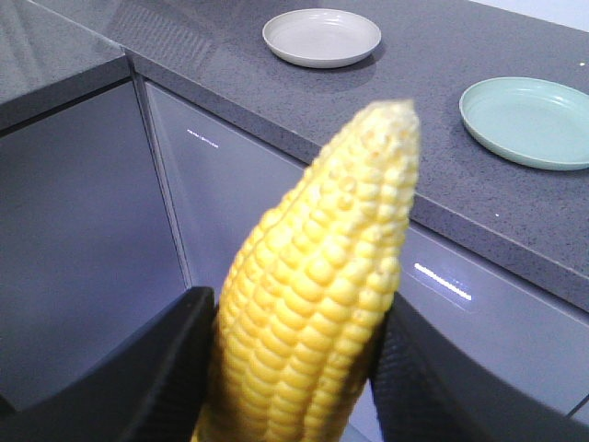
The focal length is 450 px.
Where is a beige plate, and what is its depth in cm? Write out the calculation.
Pixel: (321, 38)
Opposite edges: (263, 38), (381, 38)
Span in the image = 381 - 263 = 118 px
Real span ~ 20.5 cm
Distance from the camera = focal length * real span / span in the image = 450 * 20.5 / 118 = 78.2 cm
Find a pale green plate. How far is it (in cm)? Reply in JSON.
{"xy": [529, 121], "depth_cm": 63.8}
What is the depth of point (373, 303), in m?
0.094
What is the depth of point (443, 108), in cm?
66.7
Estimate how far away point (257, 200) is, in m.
0.817
